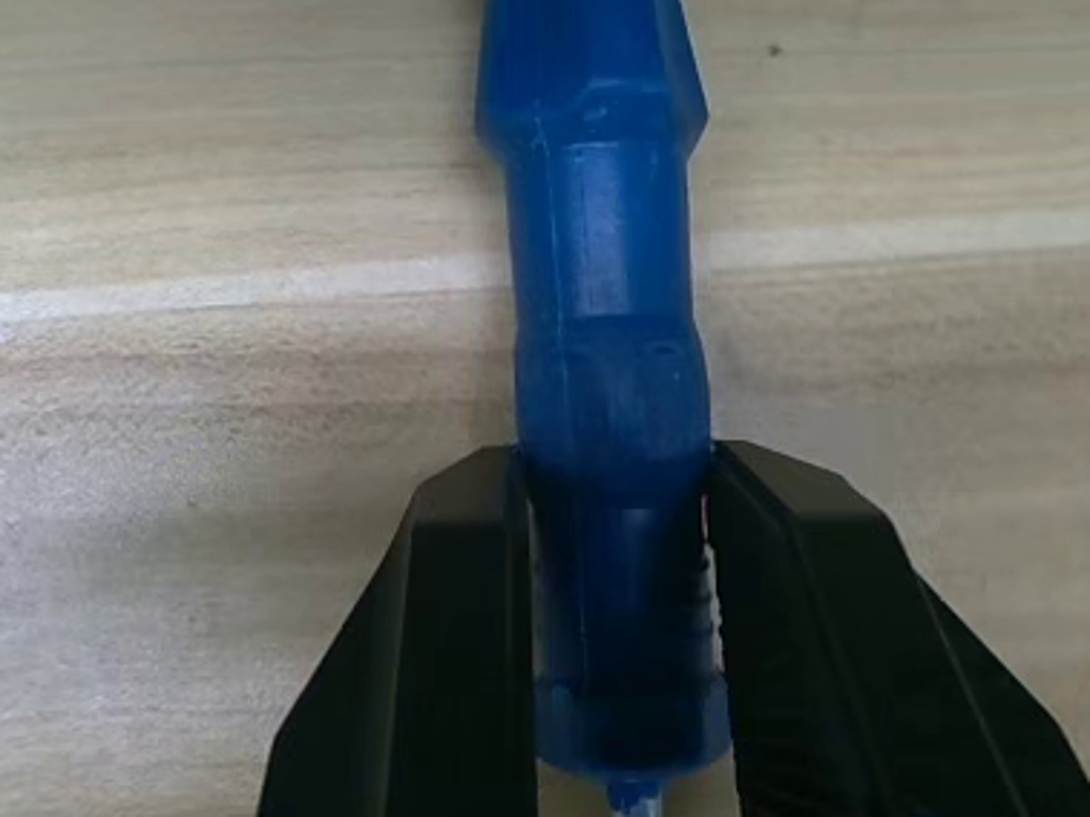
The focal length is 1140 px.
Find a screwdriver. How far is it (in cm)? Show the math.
Pixel: (599, 372)
Edges: (519, 436), (708, 429)
Apparent span = √((708 - 519)² + (436 - 429)²) = 189 px
Physical span ≈ 1.7 cm
Distance = focal length · physical span / apparent span = 1140 · 1.7 / 189 = 10.3 cm
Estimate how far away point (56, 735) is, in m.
0.107
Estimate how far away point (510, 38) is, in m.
0.103
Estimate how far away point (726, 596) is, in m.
0.092
